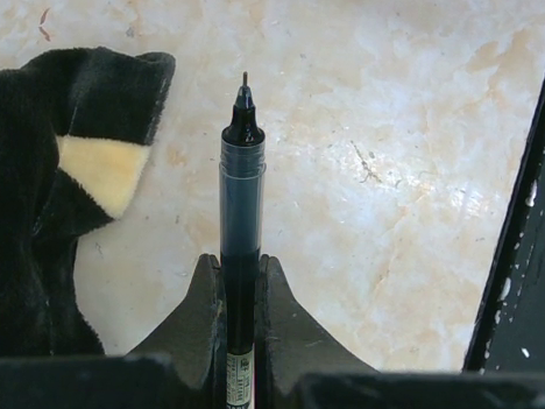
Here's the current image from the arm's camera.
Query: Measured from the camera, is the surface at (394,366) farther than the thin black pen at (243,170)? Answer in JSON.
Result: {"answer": true}
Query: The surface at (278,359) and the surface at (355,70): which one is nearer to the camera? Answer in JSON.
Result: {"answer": "surface at (278,359)"}
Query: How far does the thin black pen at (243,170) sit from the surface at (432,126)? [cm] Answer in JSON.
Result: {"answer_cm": 25.5}
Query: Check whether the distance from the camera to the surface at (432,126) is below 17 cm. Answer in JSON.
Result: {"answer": false}
